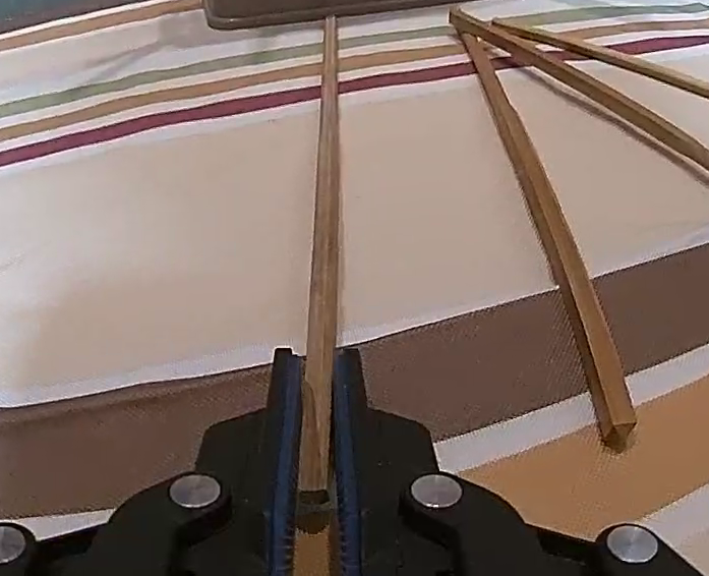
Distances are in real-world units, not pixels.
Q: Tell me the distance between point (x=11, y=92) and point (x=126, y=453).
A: 21.5 centimeters or so.
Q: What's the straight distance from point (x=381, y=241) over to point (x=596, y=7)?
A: About 23.0 centimeters, straight-line.
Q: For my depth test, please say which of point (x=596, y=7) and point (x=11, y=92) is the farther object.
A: The more distant is point (x=596, y=7).
